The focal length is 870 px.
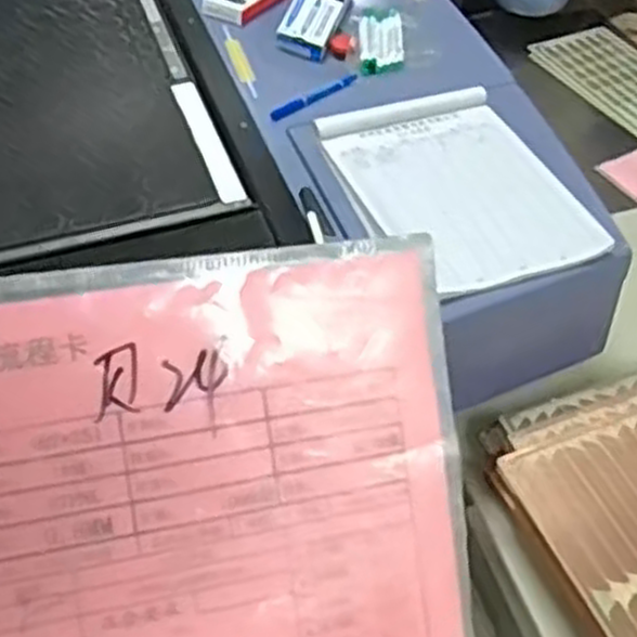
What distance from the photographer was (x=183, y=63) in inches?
45.86

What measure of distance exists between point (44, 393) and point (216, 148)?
33.42 inches

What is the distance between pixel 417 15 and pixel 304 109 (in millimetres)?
321

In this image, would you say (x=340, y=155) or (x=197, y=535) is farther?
(x=340, y=155)

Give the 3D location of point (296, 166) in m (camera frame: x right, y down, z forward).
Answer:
(-0.025, -0.175, 0.996)

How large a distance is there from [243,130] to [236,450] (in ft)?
2.864

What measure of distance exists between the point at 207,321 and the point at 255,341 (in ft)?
0.043

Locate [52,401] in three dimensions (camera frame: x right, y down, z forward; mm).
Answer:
(-64, 20, 211)

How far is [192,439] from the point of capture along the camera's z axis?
21.7 cm

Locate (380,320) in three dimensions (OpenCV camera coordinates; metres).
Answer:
(0.016, 0.000, 0.228)

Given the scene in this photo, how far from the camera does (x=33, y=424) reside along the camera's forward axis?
210 mm

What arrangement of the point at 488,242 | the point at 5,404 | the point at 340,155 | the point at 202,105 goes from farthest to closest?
the point at 202,105
the point at 340,155
the point at 488,242
the point at 5,404

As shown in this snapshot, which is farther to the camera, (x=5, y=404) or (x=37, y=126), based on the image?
(x=37, y=126)

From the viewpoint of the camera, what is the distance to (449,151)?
99.5 centimetres

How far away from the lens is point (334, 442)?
226 mm

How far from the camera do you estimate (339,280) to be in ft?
0.746

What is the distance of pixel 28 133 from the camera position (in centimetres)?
103.1

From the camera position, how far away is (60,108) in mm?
1076

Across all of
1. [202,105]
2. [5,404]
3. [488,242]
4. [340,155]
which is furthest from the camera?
[202,105]

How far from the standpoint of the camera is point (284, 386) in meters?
0.223

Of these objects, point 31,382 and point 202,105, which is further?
point 202,105

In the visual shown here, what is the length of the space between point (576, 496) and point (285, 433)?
68.8 cm

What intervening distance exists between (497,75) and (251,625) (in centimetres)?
104.4
